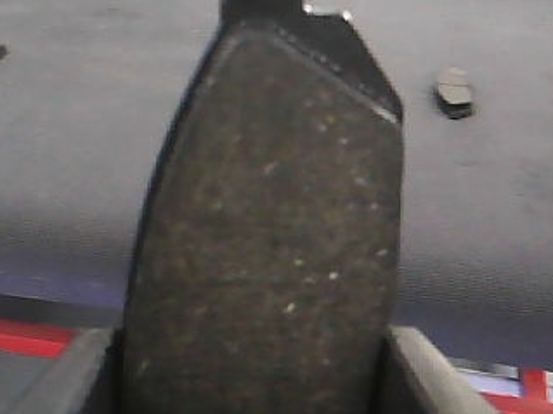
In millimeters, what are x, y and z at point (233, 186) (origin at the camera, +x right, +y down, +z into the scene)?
(-6, -3, 120)

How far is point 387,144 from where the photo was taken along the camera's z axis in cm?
12.8

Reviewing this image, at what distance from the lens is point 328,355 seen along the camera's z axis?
121 mm

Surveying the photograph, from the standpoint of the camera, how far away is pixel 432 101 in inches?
34.64

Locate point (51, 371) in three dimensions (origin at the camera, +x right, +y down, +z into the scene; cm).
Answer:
(-2.6, 1.9, 9.9)

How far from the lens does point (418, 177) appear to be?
2.417 feet

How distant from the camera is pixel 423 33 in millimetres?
1068

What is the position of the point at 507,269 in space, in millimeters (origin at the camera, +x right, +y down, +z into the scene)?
(168, 46, 637)

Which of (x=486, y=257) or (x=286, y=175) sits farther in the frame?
(x=486, y=257)

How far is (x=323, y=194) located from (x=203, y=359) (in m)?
0.03

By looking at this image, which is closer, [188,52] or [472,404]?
[472,404]

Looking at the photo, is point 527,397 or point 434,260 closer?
point 434,260

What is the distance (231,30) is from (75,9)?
1.07 m

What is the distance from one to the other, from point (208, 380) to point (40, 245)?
58.5 cm

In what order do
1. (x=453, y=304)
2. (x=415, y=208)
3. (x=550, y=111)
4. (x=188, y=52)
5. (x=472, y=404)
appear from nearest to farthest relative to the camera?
(x=472, y=404)
(x=453, y=304)
(x=415, y=208)
(x=550, y=111)
(x=188, y=52)

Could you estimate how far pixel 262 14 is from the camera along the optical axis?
0.386 feet

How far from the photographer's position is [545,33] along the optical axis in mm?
1076

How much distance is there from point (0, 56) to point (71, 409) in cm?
93.9

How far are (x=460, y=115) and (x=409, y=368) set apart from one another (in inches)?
30.10

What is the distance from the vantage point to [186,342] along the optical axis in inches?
4.67

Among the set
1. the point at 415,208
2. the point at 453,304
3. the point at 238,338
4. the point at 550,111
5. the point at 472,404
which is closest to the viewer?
the point at 472,404

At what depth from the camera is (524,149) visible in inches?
31.11

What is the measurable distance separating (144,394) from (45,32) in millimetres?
994
